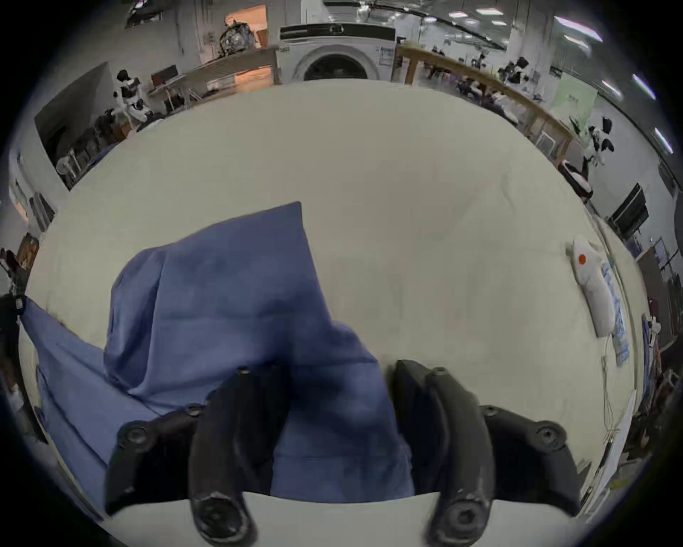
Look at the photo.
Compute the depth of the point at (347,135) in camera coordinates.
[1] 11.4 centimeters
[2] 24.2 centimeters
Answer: 2
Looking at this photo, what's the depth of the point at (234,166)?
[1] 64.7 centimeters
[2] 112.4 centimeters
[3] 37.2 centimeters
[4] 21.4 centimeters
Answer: 4
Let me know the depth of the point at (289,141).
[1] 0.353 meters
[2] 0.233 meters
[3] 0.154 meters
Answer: 2
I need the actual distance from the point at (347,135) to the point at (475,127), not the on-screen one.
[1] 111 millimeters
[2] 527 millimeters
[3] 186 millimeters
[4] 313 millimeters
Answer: 4
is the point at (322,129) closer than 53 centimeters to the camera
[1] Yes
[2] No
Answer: 1
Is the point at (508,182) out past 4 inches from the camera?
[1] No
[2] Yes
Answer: 2
